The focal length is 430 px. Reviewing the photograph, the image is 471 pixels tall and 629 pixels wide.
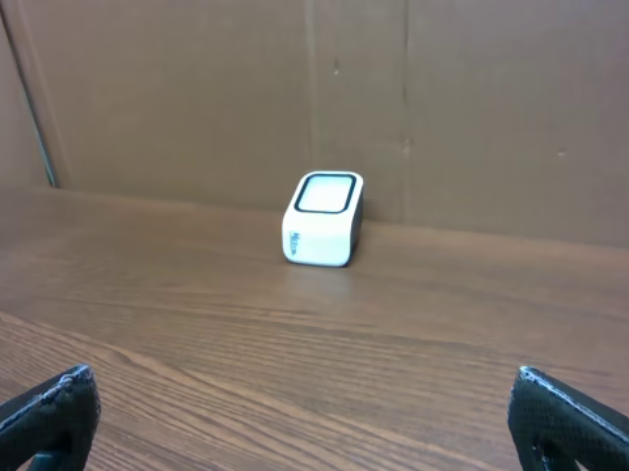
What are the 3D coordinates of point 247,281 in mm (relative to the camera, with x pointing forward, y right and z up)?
(520, -83, -57)

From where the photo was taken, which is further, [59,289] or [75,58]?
[75,58]

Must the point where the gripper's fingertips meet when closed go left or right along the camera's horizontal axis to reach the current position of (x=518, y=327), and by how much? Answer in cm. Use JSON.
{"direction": "right", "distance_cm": 19.7}

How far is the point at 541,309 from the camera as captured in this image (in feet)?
1.422

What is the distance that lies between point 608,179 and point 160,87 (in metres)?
0.717

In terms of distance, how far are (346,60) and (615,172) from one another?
371mm

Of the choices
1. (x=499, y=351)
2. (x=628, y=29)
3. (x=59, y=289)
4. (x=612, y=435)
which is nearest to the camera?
(x=612, y=435)

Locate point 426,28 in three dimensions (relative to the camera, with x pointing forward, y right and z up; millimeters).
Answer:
(547, 144, 267)

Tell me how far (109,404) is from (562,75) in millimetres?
590

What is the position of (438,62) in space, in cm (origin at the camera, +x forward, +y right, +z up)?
(55.6, 16.1, 22.6)

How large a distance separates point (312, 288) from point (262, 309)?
0.215 ft

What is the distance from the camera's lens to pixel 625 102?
48.9cm

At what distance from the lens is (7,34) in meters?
0.918

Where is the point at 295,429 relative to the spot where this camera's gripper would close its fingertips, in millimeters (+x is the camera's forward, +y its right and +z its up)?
(221, -11, -110)

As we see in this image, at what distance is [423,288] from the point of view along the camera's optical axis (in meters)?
0.481

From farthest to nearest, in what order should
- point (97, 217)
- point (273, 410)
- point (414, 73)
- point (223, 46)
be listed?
point (97, 217), point (223, 46), point (414, 73), point (273, 410)

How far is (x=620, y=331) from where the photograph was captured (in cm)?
39.6

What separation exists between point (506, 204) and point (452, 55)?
0.211m

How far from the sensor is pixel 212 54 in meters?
0.692

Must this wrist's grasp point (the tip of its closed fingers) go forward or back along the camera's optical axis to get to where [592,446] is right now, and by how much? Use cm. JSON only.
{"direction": "back", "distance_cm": 2.5}

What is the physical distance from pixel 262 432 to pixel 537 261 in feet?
1.282

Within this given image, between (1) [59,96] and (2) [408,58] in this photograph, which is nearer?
(2) [408,58]

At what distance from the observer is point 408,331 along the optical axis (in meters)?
0.414

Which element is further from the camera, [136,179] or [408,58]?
[136,179]

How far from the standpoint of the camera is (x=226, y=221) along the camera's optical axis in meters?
0.701

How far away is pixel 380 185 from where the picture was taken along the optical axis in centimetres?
65.2

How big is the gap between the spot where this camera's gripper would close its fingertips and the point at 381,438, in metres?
0.243
